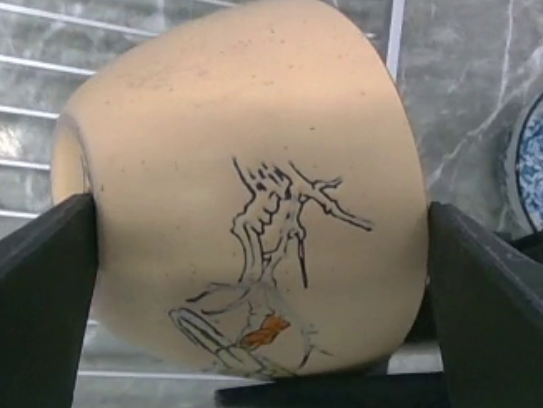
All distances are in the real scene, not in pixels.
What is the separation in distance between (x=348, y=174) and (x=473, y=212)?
1.038ft

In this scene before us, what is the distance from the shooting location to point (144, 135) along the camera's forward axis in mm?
142

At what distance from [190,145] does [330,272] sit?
0.041m

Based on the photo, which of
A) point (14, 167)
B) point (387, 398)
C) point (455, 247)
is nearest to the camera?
point (455, 247)

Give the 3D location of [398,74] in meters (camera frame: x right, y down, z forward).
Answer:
(0.082, -0.084, 0.412)

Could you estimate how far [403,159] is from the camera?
0.143 meters

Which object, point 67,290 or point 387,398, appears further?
point 387,398

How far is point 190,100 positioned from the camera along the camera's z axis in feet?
0.467

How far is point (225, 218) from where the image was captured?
0.140 m

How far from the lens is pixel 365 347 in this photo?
0.158 m

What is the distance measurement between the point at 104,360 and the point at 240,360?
0.742ft

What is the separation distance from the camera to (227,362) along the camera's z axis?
0.516 ft

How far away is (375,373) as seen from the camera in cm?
16.9

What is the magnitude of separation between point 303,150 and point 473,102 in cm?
32.4

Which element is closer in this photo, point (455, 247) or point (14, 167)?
point (455, 247)

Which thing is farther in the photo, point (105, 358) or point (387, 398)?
point (105, 358)

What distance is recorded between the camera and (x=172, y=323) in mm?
151

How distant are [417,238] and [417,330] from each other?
3.0 cm

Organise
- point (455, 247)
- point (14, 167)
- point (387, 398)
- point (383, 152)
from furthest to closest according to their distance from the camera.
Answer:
point (14, 167) > point (387, 398) > point (383, 152) > point (455, 247)

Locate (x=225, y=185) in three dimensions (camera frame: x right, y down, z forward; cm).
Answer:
(-1.0, -0.4, 13.9)

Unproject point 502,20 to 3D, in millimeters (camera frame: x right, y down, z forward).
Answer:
(160, -127, 437)

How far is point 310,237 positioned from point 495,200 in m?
0.330

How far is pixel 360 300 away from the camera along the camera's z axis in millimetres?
150
